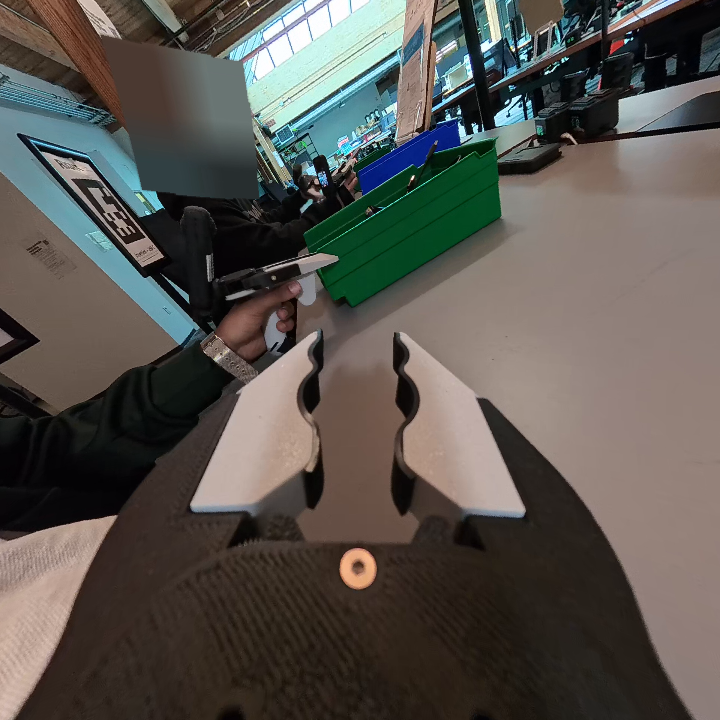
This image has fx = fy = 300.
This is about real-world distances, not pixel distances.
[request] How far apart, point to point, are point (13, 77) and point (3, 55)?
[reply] 183 mm
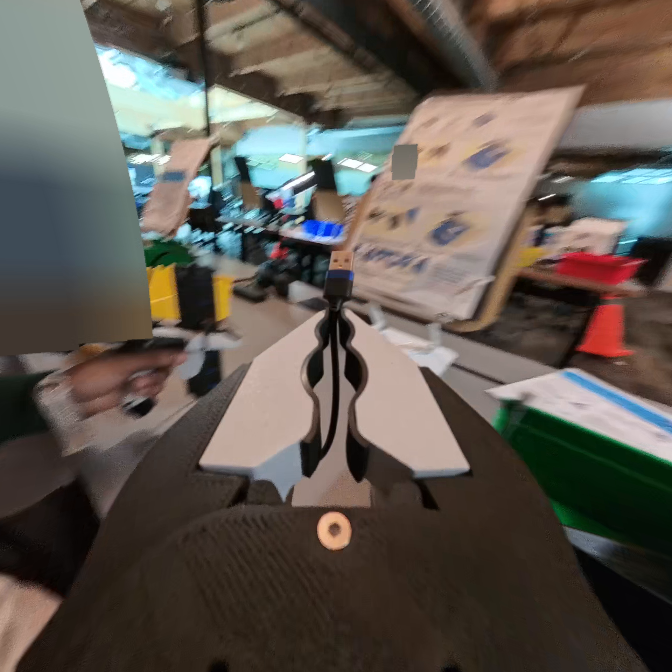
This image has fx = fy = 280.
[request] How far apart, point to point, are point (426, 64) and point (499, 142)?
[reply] 4705 mm
